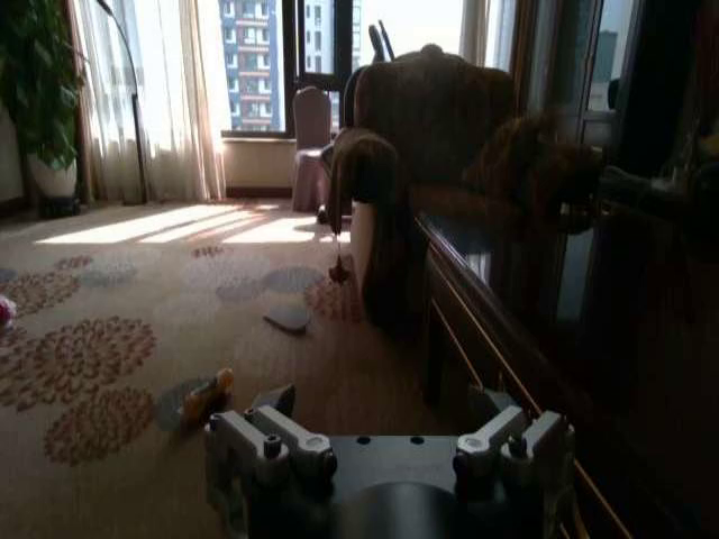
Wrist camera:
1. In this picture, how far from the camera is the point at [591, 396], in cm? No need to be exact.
roughly 54 centimetres
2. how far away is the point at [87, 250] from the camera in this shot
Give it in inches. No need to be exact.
roughly 100 inches
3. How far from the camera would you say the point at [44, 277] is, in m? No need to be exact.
roughly 2.14 metres
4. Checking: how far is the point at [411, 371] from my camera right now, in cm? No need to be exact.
roughly 148 centimetres
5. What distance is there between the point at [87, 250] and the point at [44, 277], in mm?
roughly 431 millimetres
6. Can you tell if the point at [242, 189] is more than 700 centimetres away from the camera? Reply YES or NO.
NO
